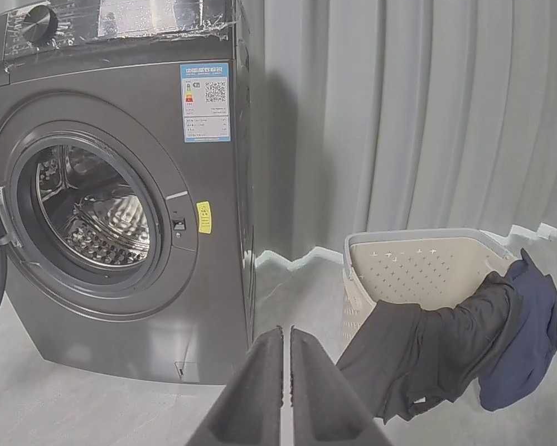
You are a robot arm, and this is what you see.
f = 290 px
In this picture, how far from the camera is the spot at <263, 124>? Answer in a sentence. The distance from the camera to the spot at <263, 124> comes out to 94.4 centimeters.
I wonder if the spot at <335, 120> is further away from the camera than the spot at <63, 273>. yes
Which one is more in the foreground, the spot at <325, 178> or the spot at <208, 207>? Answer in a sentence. Between the spot at <325, 178> and the spot at <208, 207>, the one more in the foreground is the spot at <208, 207>.
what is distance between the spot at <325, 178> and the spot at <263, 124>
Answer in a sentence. The vector from the spot at <325, 178> to the spot at <263, 124> has a length of 31.8 centimeters.
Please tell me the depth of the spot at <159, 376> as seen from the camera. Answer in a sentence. The camera is separated from the spot at <159, 376> by 65.7 centimeters.
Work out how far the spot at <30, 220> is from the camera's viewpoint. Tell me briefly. The depth of the spot at <30, 220> is 48.7 centimeters.
